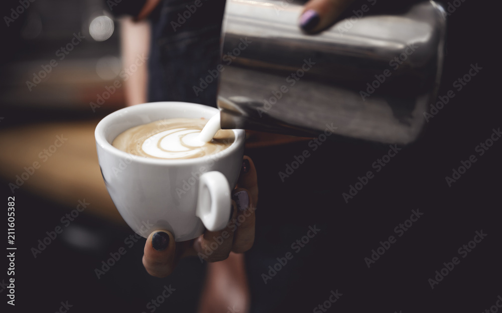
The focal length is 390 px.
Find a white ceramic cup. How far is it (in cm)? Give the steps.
Position in the image: (168, 178)
Edge pixels: (96, 132), (230, 213)
Size in the image = sqrt((230 - 96)^2 + (213 - 132)^2) = 157 px
Physical size ≈ 10.1 cm
Distance = focal length * physical size / size in the image = 390 * 10.1 / 157 = 25.1 cm
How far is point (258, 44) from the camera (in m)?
0.225
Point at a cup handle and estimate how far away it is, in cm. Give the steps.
Position in the image: (213, 200)
Edge pixels: (213, 171), (214, 230)
Size in the image = sqrt((214 - 213)^2 + (230 - 171)^2) = 59 px
Physical size ≈ 3.6 cm
Distance = focal length * physical size / size in the image = 390 * 3.6 / 59 = 23.8 cm
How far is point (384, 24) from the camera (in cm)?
21.3
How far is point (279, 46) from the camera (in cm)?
22.2
